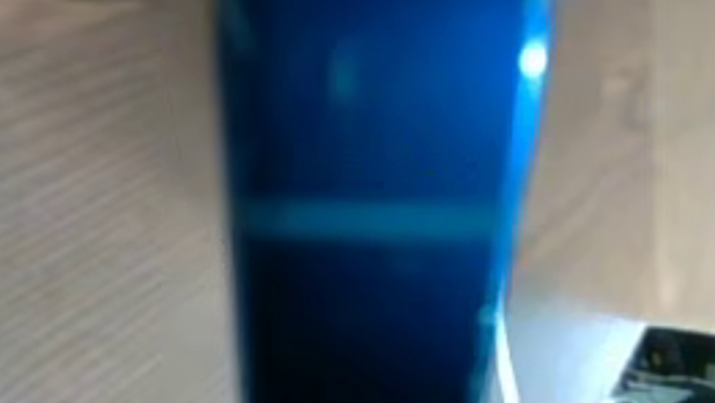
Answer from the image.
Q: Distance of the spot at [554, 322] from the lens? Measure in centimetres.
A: 65.9 cm
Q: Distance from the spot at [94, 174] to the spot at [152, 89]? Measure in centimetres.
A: 3.5 cm
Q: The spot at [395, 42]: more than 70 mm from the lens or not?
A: No
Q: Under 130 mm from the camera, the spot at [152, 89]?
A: No
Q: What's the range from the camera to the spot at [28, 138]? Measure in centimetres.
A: 24.5 cm
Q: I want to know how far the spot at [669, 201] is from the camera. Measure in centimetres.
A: 90.8 cm
